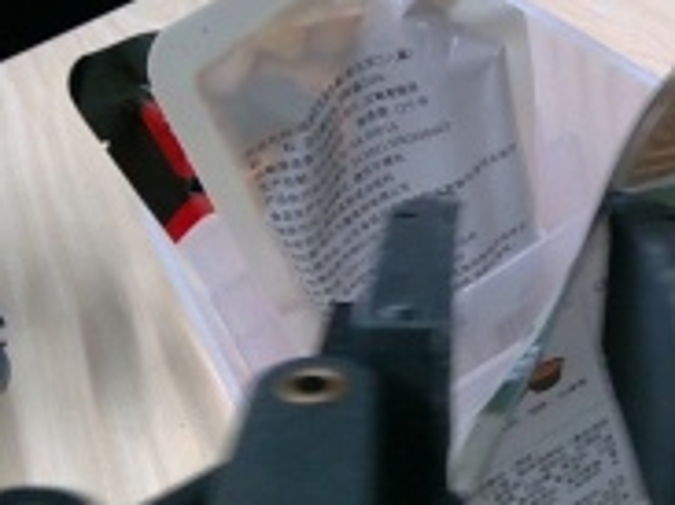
Which of the point located at (385, 127) and the spot at (562, 31) is the camera farther from? Tell me briefly. Answer: That would be the spot at (562, 31).
Tell me the distance between the camera and the spot at (307, 119). Use cm. Tell me briefly. Answer: The camera is 18.1 centimeters from the spot at (307, 119).
Check: the spot at (127, 27) nearer than 100 centimeters to camera? Answer yes or no. Answer: yes
Checking: how far is the spot at (134, 447) from my camera right now, in cm? Tell me briefly. Answer: Its depth is about 30.4 centimeters.
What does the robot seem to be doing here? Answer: It seems to be picking up or placing packaged goods at a plastic bin.
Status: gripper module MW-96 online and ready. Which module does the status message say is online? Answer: MW-96
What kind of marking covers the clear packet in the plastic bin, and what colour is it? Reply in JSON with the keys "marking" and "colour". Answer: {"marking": "lines of printed text", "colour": "black"}
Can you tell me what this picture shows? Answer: A dark gripper reaches over a translucent plastic bin holding packaged items, on a light wood-grain surface, with another printed package close by on the right.
